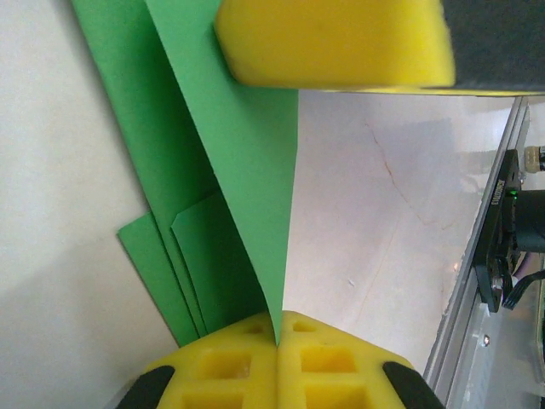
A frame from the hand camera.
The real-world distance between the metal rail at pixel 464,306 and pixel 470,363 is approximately two inches.
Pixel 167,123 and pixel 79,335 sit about two inches from each other.
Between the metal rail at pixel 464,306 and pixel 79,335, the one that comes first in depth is pixel 79,335.
